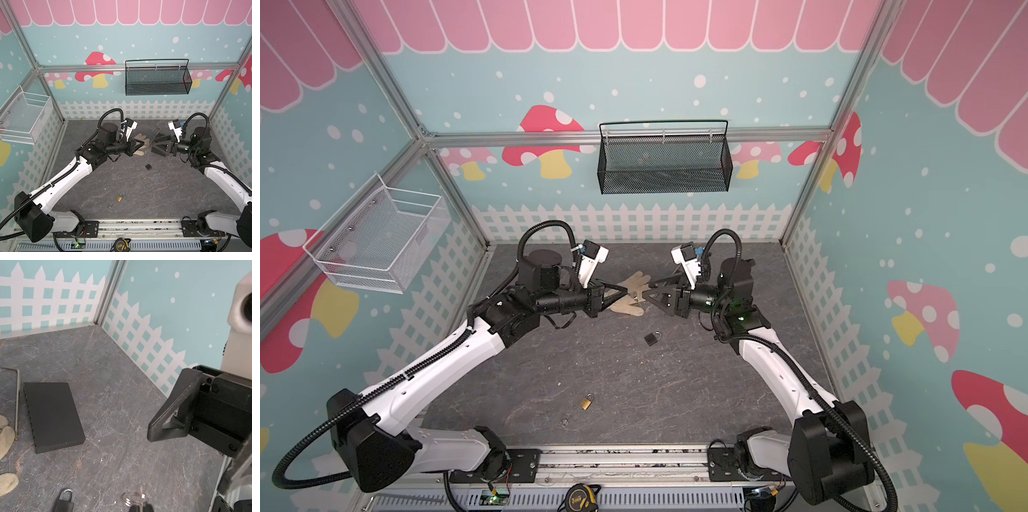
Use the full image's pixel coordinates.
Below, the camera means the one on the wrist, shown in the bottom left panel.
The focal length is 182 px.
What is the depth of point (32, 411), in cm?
38.9
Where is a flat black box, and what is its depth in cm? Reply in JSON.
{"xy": [51, 415], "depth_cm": 40.5}
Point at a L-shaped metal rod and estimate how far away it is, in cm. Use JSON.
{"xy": [17, 401], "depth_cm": 40.7}
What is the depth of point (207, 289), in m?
0.543
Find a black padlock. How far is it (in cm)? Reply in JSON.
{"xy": [64, 505], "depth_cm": 34.0}
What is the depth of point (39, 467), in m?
0.363
